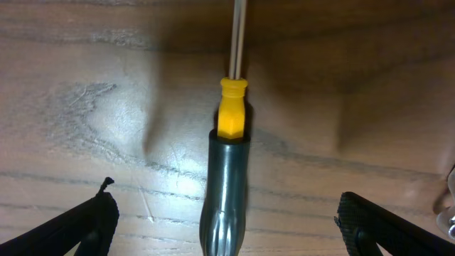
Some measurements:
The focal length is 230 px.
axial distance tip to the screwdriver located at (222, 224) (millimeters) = 10
